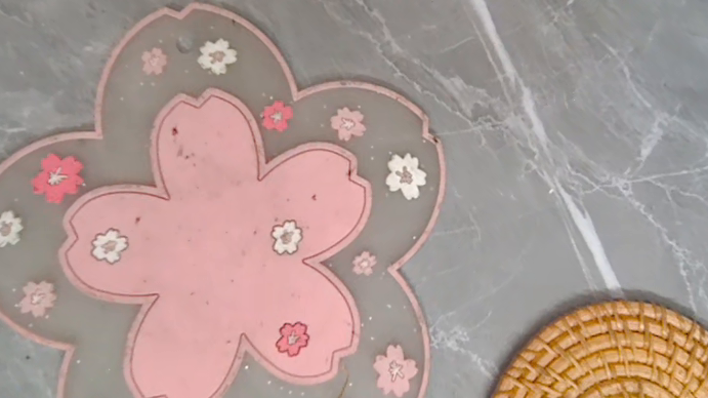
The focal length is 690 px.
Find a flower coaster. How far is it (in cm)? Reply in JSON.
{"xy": [193, 244], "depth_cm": 23.1}
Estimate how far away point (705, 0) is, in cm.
26.9
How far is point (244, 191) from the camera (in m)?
0.235
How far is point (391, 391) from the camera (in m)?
0.235
